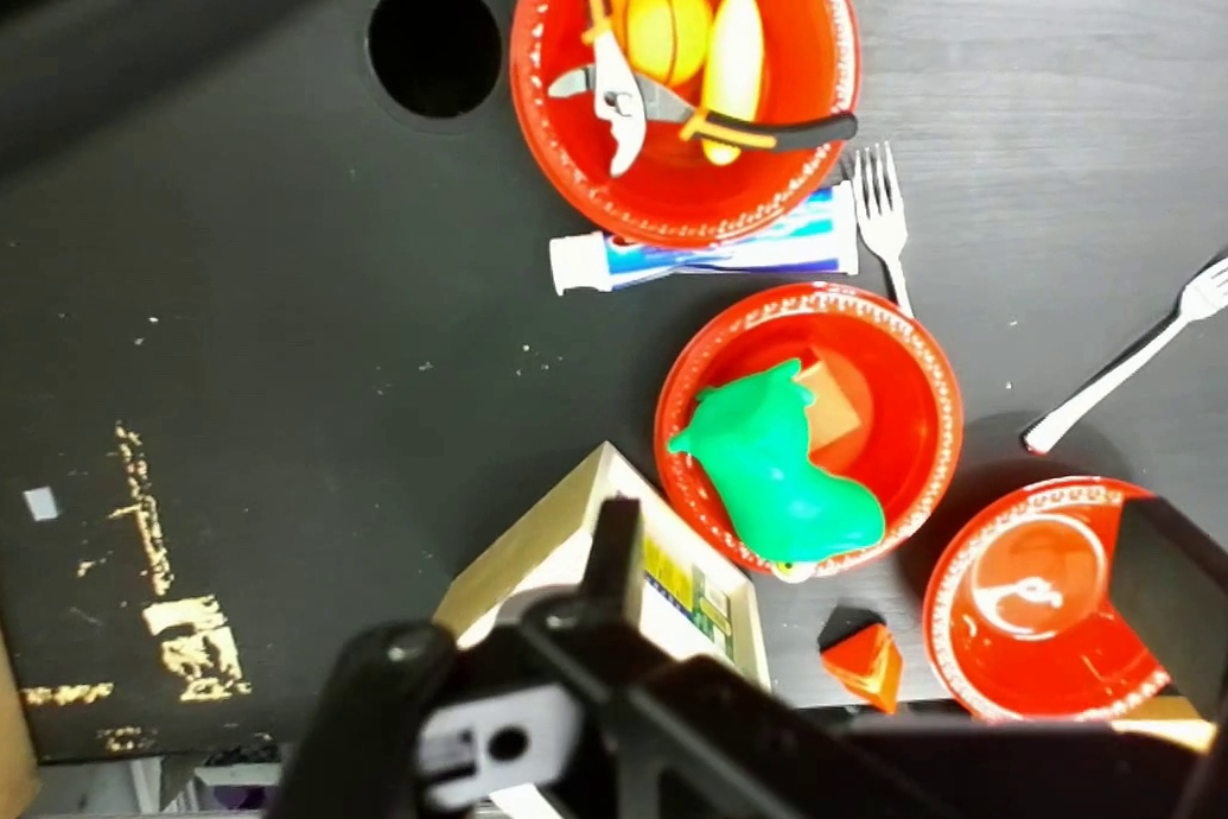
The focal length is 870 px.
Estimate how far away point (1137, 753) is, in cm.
9.3
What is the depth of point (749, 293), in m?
0.51
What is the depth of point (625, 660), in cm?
10.4
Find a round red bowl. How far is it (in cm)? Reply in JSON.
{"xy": [685, 203], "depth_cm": 46.4}
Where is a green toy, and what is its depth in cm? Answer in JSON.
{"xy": [806, 514], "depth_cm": 45.6}
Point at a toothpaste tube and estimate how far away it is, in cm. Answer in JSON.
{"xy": [806, 245], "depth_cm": 49.4}
